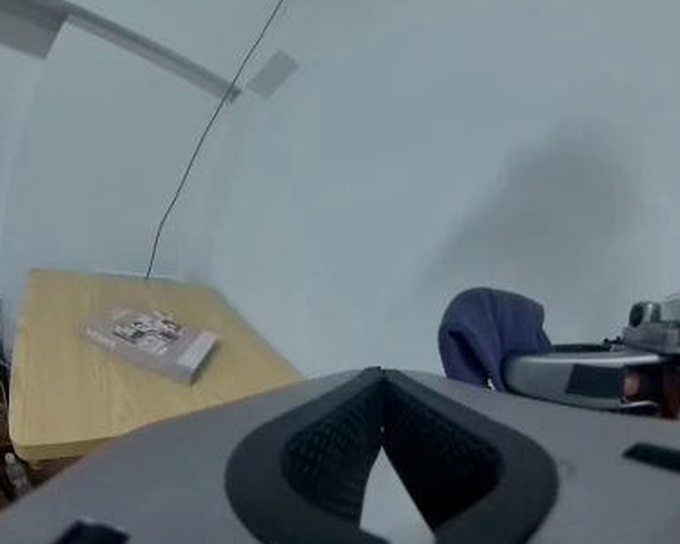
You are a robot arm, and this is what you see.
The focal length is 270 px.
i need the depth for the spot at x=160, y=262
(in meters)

1.013 m.

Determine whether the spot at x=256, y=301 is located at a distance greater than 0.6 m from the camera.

Yes.

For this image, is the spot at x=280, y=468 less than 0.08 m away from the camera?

Yes.

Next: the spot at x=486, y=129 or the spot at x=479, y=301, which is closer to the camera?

The spot at x=479, y=301.

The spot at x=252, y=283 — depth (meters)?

0.915 m.

